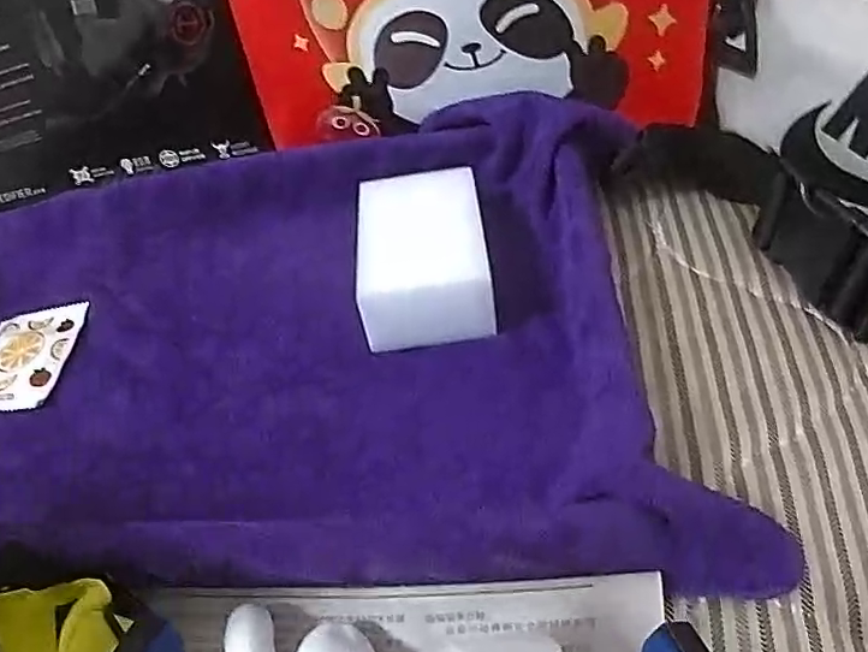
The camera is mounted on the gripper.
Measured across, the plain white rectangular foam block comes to 50 millimeters.
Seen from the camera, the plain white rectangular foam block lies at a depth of 286 millimeters.
